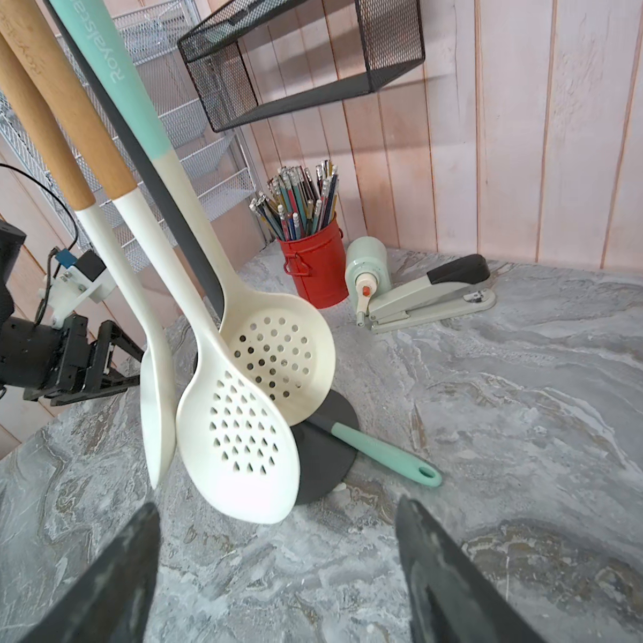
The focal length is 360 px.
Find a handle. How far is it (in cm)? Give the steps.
Position in the image: (95, 148)
Endpoints: (46, 102), (79, 82)
Apparent span = sqrt((79 - 46)^2 + (102 - 82)^2) = 39 px
Physical span: about 1.9 cm
Distance from the camera = focal length * physical span / apparent span = 360 * 1.9 / 39 = 17.5 cm
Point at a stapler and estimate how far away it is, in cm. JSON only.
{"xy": [448, 293], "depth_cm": 44.4}
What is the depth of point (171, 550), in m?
0.36
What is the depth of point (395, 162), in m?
0.58
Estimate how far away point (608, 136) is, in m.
0.38
